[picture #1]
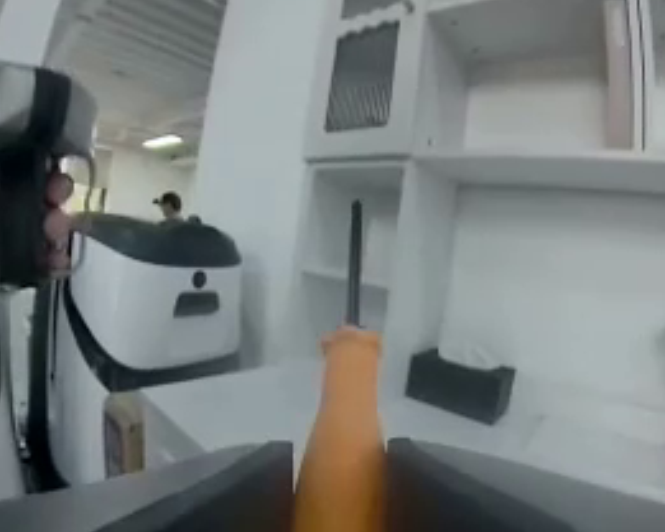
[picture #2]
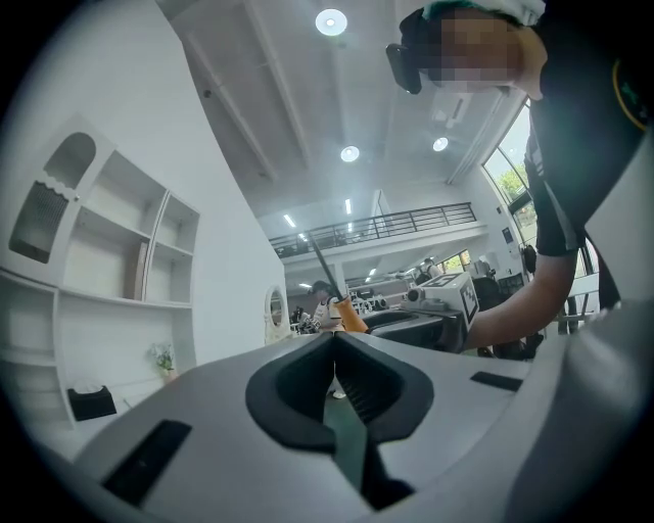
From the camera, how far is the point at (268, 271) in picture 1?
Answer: 135.5 cm
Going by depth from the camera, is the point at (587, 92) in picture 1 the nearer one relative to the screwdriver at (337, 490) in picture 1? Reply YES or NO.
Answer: NO
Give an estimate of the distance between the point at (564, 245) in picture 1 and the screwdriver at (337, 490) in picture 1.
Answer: 82.2 cm
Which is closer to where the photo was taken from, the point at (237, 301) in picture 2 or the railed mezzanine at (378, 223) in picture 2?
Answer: The point at (237, 301) in picture 2
